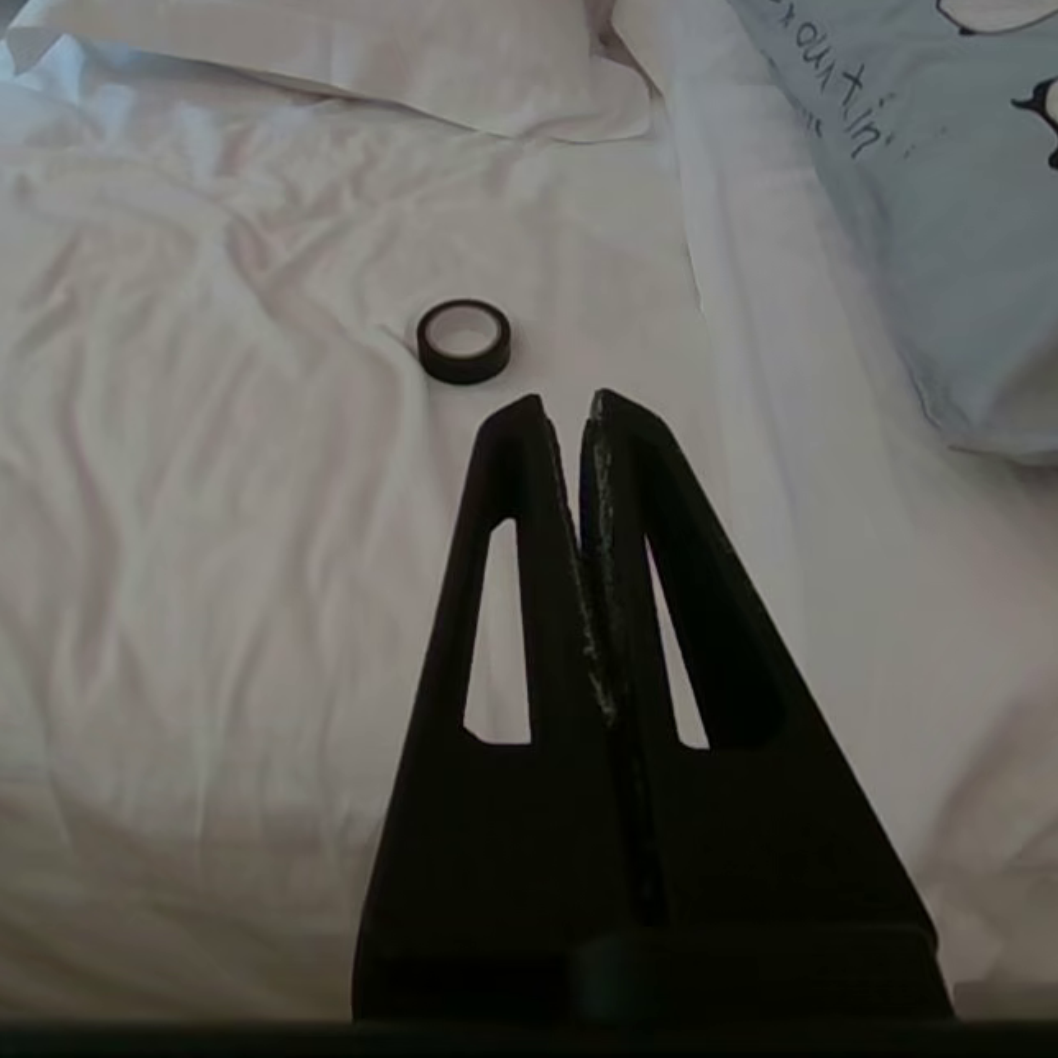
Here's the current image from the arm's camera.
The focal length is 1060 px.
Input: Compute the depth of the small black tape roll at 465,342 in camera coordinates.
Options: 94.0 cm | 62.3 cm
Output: 62.3 cm
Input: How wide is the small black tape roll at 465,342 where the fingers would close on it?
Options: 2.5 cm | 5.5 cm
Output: 5.5 cm
